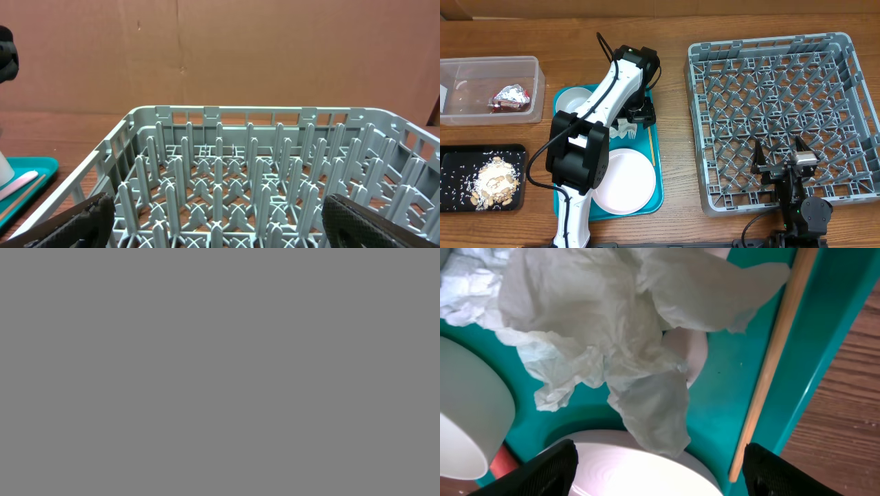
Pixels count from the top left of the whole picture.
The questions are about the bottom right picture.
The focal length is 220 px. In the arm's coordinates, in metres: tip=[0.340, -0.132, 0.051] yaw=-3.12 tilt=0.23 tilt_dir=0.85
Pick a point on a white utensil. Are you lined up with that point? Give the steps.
White utensil: at (693, 357)
Spot straight below the gripper: (662, 433)
Offset right in the image ≈ 0.011 m
Offset up in the image ≈ 0.022 m
Image right, in the arm's axes = (cos(yaw), sin(yaw)) = (cos(-3.12), sin(-3.12)) = (-1.000, -0.022)
Image up, in the arm's axes = (-sin(yaw), cos(yaw)) = (0.022, -1.000)
Move = offset right * image right + offset up * image up = 0.011 * (-1.000, -0.022) + 0.022 * (0.022, -1.000) = (-0.011, -0.022) m
Goal = tip + move = (0.340, -0.132) + (-0.011, -0.022) = (0.329, -0.154) m
Distance to move = sqrt((-0.011)^2 + (-0.022)^2) = 0.025 m
Lined up (within 0.02 m)? 0.025 >= 0.02, so no
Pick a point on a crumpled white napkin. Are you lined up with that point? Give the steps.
Crumpled white napkin: at (612, 337)
Spot straight below the gripper: (662, 433)
Offset right in the image ≈ -0.022 m
Offset up in the image ≈ 0.041 m
Image right, in the arm's axes = (cos(yaw), sin(yaw)) = (cos(-3.12), sin(-3.12)) = (-1.000, -0.022)
Image up, in the arm's axes = (-sin(yaw), cos(yaw)) = (0.022, -1.000)
Move = offset right * image right + offset up * image up = -0.022 * (-1.000, -0.022) + 0.041 * (0.022, -1.000) = (0.023, -0.041) m
Goal = tip + move = (0.340, -0.132) + (0.023, -0.041) = (0.363, -0.173) m
Distance to move = sqrt(0.023^2 + (-0.041)^2) = 0.047 m
Lined up (within 0.02 m)? 0.047 >= 0.02, so no
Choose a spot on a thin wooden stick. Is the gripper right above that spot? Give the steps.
Thin wooden stick: at (773, 366)
Spot straight below the gripper: (662, 433)
Offset right in the image ≈ 0.053 m
Offset up in the image ≈ 0.017 m
Image right, in the arm's axes = (cos(yaw), sin(yaw)) = (cos(-3.12), sin(-3.12)) = (-1.000, -0.022)
Image up, in the arm's axes = (-sin(yaw), cos(yaw)) = (0.022, -1.000)
Move = offset right * image right + offset up * image up = 0.053 * (-1.000, -0.022) + 0.017 * (0.022, -1.000) = (-0.053, -0.018) m
Goal = tip + move = (0.340, -0.132) + (-0.053, -0.018) = (0.287, -0.150) m
Distance to move = sqrt((-0.053)^2 + (-0.018)^2) = 0.056 m
Lined up (within 0.02 m)? 0.056 >= 0.02, so no
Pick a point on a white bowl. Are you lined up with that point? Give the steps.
White bowl: at (468, 428)
Spot straight below the gripper: (662, 433)
Offset right in the image ≈ -0.112 m
Offset up in the image ≈ -0.019 m (as if seen from straight overhead; perspective puts the point's pixel above the landing spot)
Image right, in the arm's axes = (cos(yaw), sin(yaw)) = (cos(-3.12), sin(-3.12)) = (-1.000, -0.022)
Image up, in the arm's axes = (-sin(yaw), cos(yaw)) = (0.022, -1.000)
Move = offset right * image right + offset up * image up = -0.112 * (-1.000, -0.022) + (-0.019) * (0.022, -1.000) = (0.112, 0.021) m
Goal = tip + move = (0.340, -0.132) + (0.112, 0.021) = (0.452, -0.111) m
Distance to move = sqrt(0.112^2 + 0.021^2) = 0.114 m
Lined up (within 0.02 m)? 0.114 >= 0.02, so no
